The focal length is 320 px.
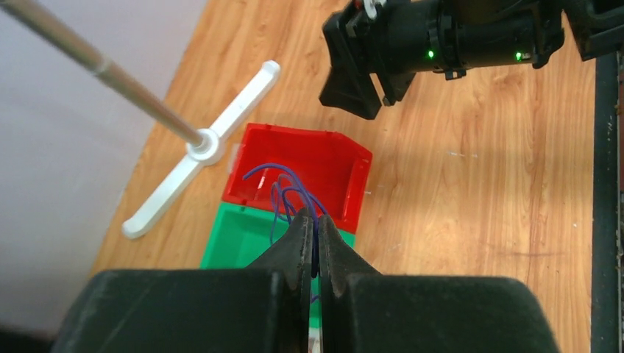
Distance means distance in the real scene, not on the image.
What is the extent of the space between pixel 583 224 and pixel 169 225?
59.4 cm

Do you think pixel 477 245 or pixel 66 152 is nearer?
pixel 477 245

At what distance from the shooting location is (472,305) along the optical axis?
0.033 meters

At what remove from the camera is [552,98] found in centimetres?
46.0

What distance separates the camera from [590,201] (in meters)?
0.407

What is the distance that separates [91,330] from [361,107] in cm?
30.5

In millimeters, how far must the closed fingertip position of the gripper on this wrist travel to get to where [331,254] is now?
56

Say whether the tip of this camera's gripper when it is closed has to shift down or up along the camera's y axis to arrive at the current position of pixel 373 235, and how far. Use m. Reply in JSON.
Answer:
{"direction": "down", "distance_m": 0.060}

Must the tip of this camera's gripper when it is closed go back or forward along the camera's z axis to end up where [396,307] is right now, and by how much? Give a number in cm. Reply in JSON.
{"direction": "back", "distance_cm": 11.7}

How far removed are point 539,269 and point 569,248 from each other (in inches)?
1.88

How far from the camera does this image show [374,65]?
26.9 cm

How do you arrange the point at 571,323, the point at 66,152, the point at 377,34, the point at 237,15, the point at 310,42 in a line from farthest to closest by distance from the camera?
the point at 237,15
the point at 310,42
the point at 66,152
the point at 571,323
the point at 377,34

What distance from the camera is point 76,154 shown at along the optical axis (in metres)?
0.465

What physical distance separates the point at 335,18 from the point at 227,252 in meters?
0.330

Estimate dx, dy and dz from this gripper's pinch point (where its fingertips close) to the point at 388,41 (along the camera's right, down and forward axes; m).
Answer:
(0.058, -0.130, 0.106)

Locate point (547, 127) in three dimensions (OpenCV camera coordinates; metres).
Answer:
(0.328, -0.074, 0.448)

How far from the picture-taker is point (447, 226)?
0.433 meters

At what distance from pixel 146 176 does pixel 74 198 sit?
111mm

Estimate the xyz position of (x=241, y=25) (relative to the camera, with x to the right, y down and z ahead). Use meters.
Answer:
(-0.151, -0.307, 0.628)

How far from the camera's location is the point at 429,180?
1.501 ft

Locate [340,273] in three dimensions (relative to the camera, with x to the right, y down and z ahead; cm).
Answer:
(0.6, 2.3, 7.8)

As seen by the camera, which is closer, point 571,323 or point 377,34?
point 377,34

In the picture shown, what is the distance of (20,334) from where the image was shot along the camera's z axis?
0.354 metres

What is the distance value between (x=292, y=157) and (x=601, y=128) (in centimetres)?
44.1

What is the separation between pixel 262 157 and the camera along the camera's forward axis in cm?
49.7

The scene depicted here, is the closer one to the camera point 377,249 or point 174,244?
point 377,249

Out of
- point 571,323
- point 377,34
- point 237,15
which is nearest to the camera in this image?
point 377,34
